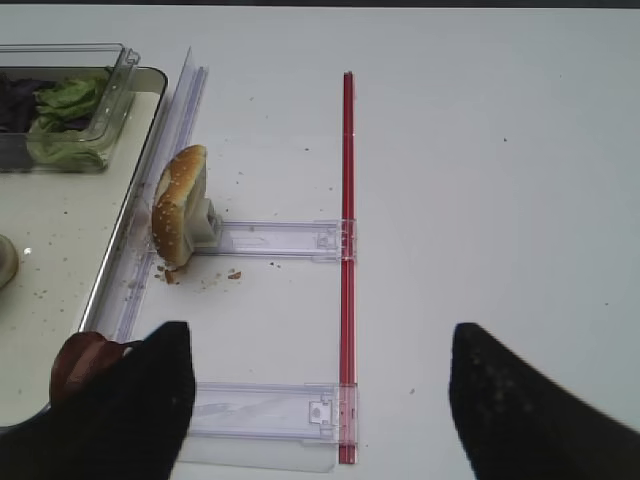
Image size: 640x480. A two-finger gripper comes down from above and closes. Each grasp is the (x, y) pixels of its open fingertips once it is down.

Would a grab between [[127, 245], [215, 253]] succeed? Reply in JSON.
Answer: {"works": false, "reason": "slips"}

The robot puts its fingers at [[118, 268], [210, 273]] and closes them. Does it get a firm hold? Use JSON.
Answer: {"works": false, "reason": "misses"}

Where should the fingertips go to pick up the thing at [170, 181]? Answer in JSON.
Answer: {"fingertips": [[149, 199], [219, 205]]}

